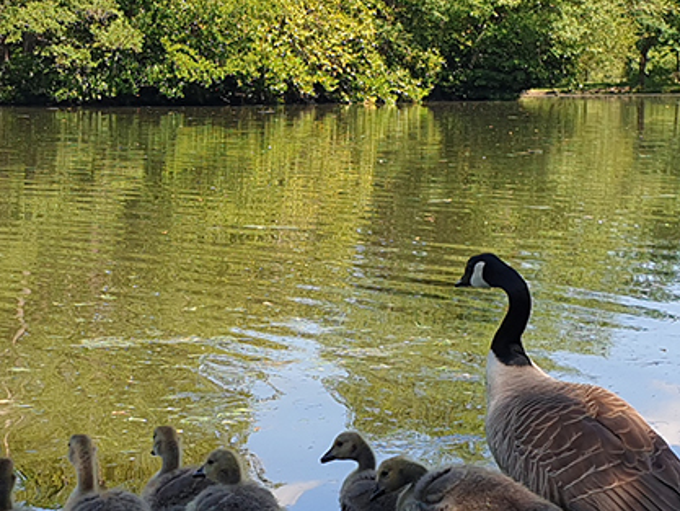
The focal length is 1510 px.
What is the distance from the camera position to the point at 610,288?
21555 millimetres

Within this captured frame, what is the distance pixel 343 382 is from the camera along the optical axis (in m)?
15.8

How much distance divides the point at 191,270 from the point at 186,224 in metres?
4.94

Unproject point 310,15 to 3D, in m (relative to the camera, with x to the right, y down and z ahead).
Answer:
(-1.34, -10.38, 66.18)

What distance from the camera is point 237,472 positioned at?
359 inches

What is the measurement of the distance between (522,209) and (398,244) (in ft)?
17.4

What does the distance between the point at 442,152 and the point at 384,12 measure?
31.3 meters

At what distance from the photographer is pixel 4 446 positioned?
13.2 metres

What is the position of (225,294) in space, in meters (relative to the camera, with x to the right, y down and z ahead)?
(-1.56, 0.53, 20.44)

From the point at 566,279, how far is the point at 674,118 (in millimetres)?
41792

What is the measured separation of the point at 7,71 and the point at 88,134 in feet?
62.3

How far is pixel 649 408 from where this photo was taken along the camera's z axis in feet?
49.3

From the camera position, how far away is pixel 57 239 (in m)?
25.1

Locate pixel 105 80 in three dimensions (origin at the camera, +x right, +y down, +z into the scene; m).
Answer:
(-10.21, -7.54, 65.35)

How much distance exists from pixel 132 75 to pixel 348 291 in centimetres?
4741

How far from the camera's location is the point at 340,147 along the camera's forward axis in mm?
45478

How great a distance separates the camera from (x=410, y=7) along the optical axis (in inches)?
3047

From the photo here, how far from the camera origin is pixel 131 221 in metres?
27.5
